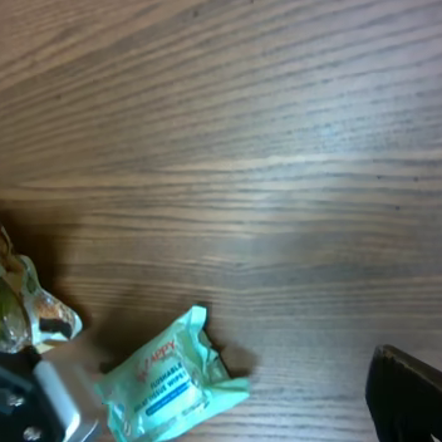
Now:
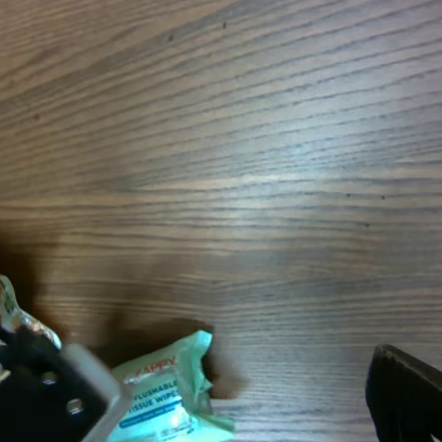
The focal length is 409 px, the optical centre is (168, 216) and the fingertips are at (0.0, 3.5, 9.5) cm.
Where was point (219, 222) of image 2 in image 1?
[242, 204]
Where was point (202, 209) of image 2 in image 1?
[226, 190]
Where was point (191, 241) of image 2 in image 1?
[214, 223]
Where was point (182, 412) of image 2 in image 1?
[194, 389]
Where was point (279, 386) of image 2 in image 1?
[302, 371]
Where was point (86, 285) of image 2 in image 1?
[107, 266]
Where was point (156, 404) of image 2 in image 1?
[169, 389]
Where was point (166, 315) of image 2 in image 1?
[188, 298]
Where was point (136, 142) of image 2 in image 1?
[159, 122]
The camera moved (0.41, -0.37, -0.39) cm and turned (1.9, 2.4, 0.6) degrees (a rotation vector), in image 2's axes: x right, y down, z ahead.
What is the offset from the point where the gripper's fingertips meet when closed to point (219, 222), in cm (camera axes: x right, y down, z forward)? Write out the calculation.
Match in image 1: (242, 204)
Lens distortion: small
Corrected for the turn = (242, 204) rotated by (-1.9, -2.4, -0.6) degrees = (224, 217)
Parallax in x = 224 − 219 = 5 px, too small to triangulate
Depth by eye ≈ 29.2 cm
Right of the camera = (x − centre x) × depth ÷ focal length = (219 − 168) × 29.2 ÷ 409 = 3.6 cm
Down from the camera = (y − centre y) × depth ÷ focal length = (222 − 216) × 29.2 ÷ 409 = 0.4 cm
From the fingertips = (right, down, depth) − fingertips = (3.6, 0.4, 29.2) − (0.0, 3.5, 9.5) = (3.6, -3.1, 19.7) cm
Between the fingers? no
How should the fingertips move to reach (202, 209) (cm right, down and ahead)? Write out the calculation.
Match in image 1: (226, 190)
Lens distortion: small
Corrected for the turn = (226, 190) rotated by (-1.9, -2.4, -0.6) degrees = (208, 203)
Parallax in x = 208 − 202 = 6 px, too small to triangulate
Depth by eye ≈ 29.6 cm
Right of the camera = (x − centre x) × depth ÷ focal length = (202 − 168) × 29.6 ÷ 409 = 2.5 cm
Down from the camera = (y − centre y) × depth ÷ focal length = (209 − 216) × 29.6 ÷ 409 = -0.5 cm
From the fingertips = (right, down, depth) − fingertips = (2.5, -0.5, 29.6) − (0.0, 3.5, 9.5) = (2.5, -4.0, 20.1) cm
Between the fingers? no
